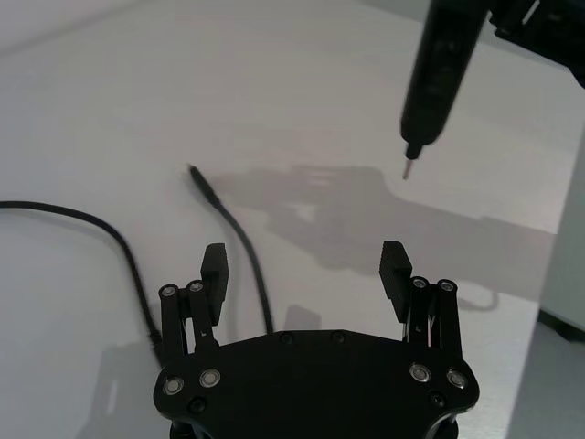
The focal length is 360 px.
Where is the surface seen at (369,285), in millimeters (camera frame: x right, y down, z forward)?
(48, 40, 220)

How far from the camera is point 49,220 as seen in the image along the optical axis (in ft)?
0.760

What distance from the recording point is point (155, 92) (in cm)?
32.8

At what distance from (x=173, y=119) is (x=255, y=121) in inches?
2.75

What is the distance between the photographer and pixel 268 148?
0.291 m

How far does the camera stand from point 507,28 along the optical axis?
0.438 feet

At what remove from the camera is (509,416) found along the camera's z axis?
0.179 meters

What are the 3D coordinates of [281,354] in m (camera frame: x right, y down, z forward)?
(-0.003, 0.041, 0.110)

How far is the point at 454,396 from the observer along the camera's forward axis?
9.8 cm

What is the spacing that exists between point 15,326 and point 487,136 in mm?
372

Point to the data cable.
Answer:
(255, 270)

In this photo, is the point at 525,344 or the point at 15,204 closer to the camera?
the point at 525,344

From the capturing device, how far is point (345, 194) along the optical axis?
265mm

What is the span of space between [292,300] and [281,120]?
17.1cm

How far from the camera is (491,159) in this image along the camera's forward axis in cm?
30.1

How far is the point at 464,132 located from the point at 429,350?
0.268 metres

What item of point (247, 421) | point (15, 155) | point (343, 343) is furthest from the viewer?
point (15, 155)

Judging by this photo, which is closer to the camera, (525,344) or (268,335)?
(268,335)
